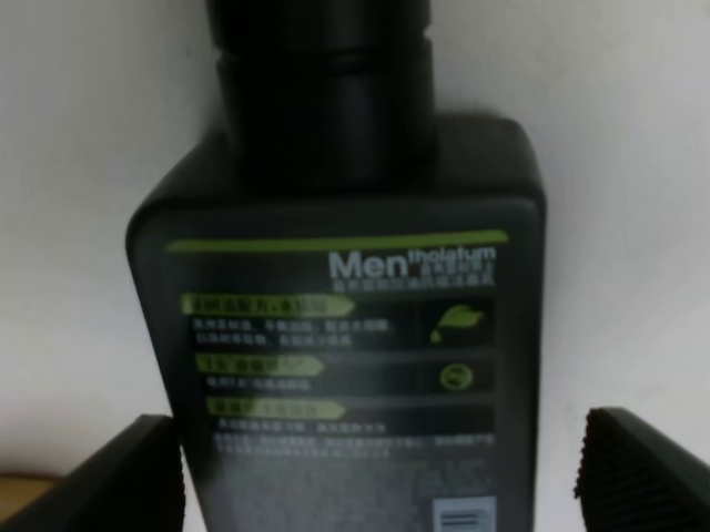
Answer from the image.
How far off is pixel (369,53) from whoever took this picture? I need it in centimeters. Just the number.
10.1
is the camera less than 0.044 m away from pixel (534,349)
No
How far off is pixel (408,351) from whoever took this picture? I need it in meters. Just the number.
0.113
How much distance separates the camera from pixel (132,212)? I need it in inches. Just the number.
6.2
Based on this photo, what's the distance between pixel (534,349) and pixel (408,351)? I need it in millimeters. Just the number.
20
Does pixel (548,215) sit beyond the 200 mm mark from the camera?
No
